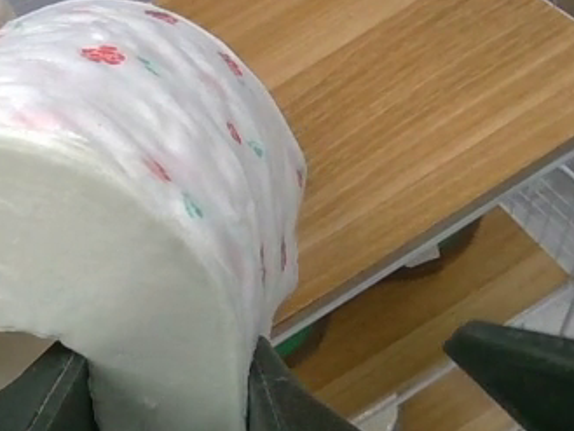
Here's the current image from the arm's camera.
Is pixel [224, 369] more than 5.3 cm from where the picture was taken? Answer: Yes.
Is pixel [454, 182] more than 10 cm from where the picture was taken? Answer: Yes.
Is pixel [266, 191] more than 8 cm from where the picture was taken? Answer: Yes.
Is pixel [273, 358] more than 9 cm from where the picture was taken? Answer: Yes.
Is pixel [513, 276] more than 24 cm from where the picture was taken? Answer: Yes.
Is pixel [316, 257] more than 40 cm from where the picture was taken? Answer: No.
From this vantage point, how far off is pixel [365, 142]? Answer: 27.5 cm.
